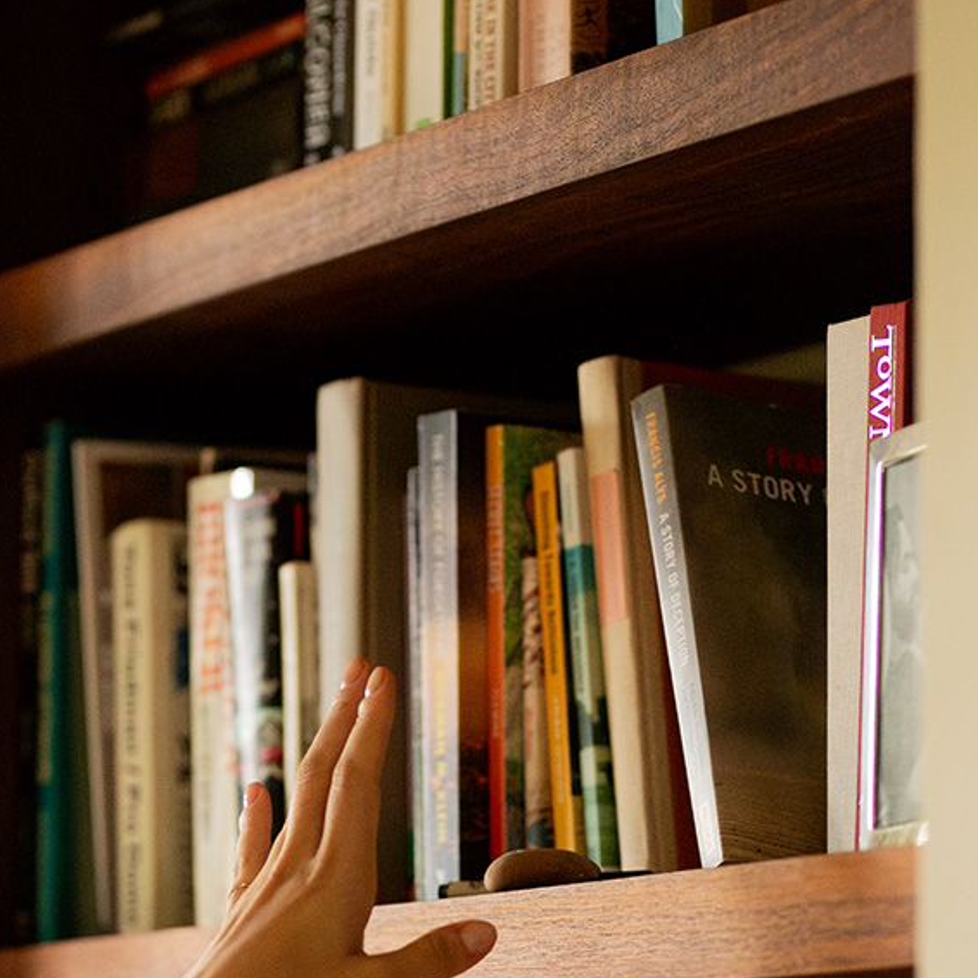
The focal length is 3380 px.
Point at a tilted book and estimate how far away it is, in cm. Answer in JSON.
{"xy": [743, 607], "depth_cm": 152.0}
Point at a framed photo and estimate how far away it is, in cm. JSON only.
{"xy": [890, 643], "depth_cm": 142.0}
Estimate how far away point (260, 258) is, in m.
1.648
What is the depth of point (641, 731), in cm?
153.5
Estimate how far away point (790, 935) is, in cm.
141.5
